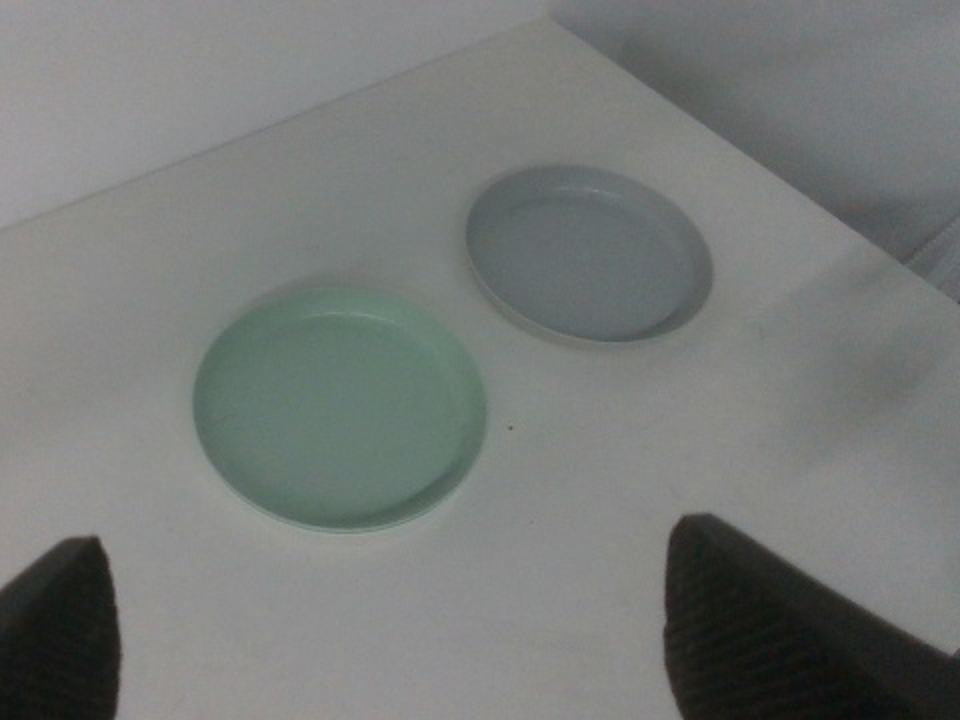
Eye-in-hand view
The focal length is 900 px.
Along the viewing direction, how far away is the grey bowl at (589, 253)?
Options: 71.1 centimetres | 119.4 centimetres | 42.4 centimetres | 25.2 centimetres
71.1 centimetres
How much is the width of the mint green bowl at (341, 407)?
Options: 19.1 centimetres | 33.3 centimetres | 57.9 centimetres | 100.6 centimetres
19.1 centimetres
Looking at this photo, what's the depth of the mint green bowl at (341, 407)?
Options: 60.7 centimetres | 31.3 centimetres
60.7 centimetres
